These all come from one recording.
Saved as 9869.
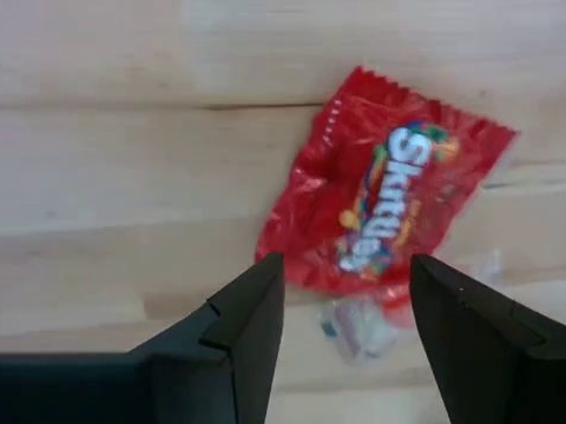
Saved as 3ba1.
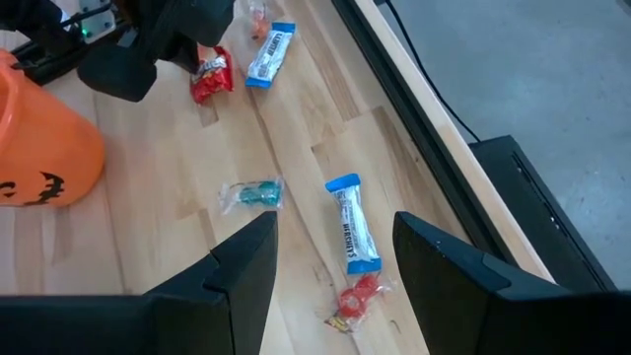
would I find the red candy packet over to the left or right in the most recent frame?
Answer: Left.
